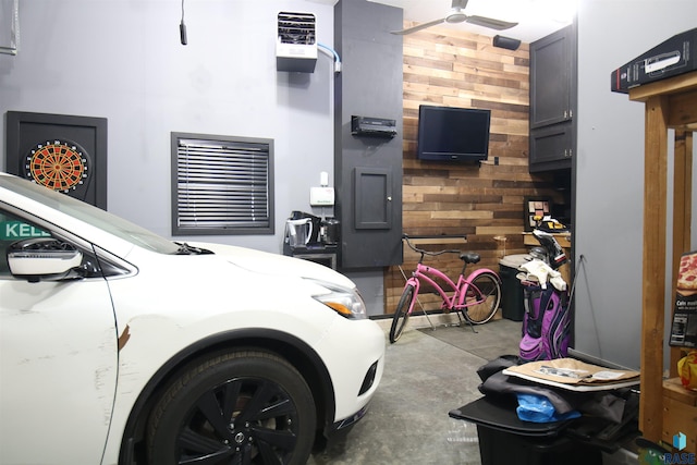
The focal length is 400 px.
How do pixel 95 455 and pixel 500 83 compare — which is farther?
pixel 500 83

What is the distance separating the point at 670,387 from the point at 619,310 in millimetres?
739

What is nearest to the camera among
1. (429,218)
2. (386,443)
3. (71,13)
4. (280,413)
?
(280,413)

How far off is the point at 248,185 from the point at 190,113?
2.75ft

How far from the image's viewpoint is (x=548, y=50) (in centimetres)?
489

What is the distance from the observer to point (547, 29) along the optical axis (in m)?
4.75

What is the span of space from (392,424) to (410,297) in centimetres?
212

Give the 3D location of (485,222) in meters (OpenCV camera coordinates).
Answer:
(1.70, -0.12, 4.97)

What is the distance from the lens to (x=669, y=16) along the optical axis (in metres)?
1.77

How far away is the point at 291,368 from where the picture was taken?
59.9 inches

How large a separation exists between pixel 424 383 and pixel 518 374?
1165 millimetres

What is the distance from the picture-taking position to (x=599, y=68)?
83.0 inches

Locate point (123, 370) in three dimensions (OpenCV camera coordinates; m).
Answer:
(-0.71, 0.44, 1.26)

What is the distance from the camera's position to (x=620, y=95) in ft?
6.64

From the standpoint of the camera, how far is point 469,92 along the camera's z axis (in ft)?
15.9

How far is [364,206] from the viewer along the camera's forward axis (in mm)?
4078

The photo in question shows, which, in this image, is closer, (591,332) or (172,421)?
(172,421)

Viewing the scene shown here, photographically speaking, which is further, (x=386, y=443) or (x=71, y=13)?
(x=71, y=13)

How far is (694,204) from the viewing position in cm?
171

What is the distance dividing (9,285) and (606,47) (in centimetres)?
274

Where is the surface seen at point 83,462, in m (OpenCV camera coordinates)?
(-0.82, 0.71, 1.24)

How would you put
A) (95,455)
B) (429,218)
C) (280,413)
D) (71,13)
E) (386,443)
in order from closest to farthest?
(95,455), (280,413), (386,443), (71,13), (429,218)

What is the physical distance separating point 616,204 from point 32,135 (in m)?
4.23
